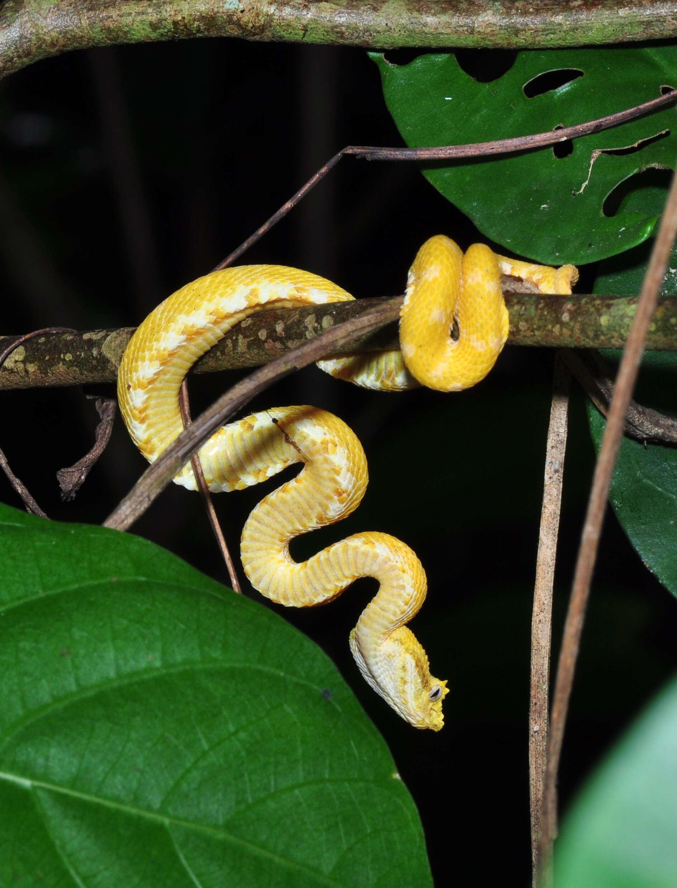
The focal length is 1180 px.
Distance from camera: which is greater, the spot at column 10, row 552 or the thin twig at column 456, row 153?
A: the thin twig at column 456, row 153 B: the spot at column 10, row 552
A
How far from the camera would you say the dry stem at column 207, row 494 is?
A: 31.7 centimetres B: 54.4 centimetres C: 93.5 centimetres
A
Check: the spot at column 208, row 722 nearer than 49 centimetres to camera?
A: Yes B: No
A
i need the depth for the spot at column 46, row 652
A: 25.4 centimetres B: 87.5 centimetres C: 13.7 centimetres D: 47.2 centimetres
A
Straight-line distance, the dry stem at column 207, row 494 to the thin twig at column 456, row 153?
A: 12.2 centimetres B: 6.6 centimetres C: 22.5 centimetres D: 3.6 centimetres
A
